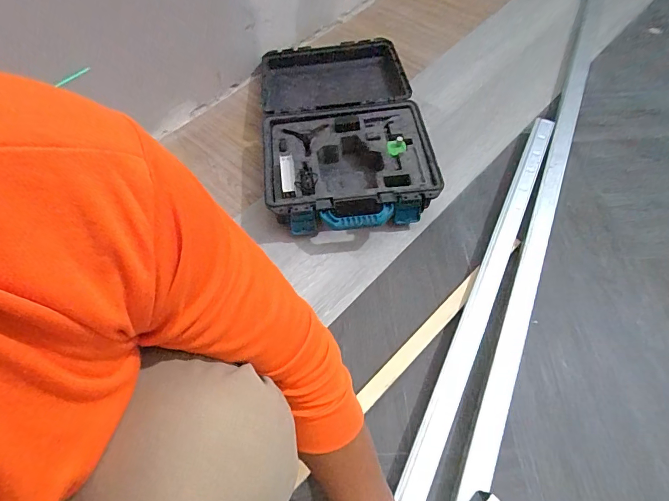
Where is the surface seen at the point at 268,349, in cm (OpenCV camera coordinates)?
(-5.0, 7.5, 29.3)

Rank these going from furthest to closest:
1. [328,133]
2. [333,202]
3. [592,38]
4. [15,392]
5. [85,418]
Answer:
[592,38]
[328,133]
[333,202]
[85,418]
[15,392]

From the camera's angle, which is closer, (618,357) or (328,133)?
(618,357)

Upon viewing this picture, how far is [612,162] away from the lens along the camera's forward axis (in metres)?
0.837

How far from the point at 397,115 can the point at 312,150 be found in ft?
0.639

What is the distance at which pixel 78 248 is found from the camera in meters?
0.173

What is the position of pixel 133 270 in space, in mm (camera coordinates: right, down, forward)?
(-101, 10, 190)

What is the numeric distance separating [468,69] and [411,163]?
1.221 feet

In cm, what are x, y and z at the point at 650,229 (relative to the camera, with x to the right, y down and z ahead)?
(58.8, -3.9, 75.9)

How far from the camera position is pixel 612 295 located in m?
0.697

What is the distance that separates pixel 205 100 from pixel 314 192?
0.459 meters

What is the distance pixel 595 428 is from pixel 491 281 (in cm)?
26.2

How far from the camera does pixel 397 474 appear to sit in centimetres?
55.3

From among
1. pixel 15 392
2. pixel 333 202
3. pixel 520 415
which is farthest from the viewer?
pixel 333 202

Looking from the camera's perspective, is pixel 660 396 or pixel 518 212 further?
pixel 518 212

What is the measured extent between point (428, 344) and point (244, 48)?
90.7 centimetres

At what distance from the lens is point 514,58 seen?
1.024 metres

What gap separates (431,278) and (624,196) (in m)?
0.434

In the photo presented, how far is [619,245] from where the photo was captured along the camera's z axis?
2.423ft

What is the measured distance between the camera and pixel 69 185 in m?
0.166

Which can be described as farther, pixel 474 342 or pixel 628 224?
pixel 628 224

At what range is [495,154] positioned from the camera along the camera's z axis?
0.856 meters

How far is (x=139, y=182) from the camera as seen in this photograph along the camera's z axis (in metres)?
0.187
